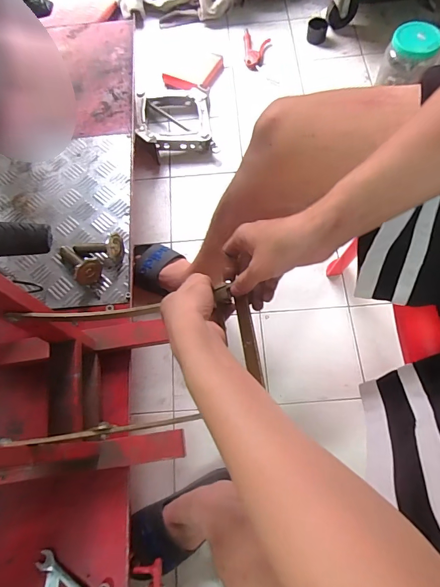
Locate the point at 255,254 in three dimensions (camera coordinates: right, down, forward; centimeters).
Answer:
(3.5, -3.9, 36.2)

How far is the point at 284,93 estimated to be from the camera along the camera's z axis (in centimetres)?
107.4

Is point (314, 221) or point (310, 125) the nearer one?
point (314, 221)

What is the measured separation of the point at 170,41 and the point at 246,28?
0.246 m

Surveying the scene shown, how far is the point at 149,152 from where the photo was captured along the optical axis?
95.5 cm

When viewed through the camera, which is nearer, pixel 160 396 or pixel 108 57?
pixel 160 396

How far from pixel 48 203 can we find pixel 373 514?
29.20 inches

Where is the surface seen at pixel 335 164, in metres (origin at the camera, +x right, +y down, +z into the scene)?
(0.115, -0.129, 0.368)

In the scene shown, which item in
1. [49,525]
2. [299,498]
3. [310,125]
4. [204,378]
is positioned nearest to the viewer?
[299,498]

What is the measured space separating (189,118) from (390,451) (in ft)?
3.172

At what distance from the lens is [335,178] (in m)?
0.374

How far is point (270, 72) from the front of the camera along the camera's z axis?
106.6 cm

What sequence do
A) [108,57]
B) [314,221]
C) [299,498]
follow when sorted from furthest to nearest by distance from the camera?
[108,57] → [314,221] → [299,498]

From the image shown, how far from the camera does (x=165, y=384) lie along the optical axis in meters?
0.765

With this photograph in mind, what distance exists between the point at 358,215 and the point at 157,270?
540 mm

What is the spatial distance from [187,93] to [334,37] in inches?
19.52

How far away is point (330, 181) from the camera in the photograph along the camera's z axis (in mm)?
379

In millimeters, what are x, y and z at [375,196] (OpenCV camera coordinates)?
(133, -83, 314)

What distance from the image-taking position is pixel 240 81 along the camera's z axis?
1.096m

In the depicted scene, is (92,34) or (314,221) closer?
(314,221)

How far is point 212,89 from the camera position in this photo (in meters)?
1.030

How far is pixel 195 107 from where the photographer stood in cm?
101.4

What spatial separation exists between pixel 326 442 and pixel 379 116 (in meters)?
0.578
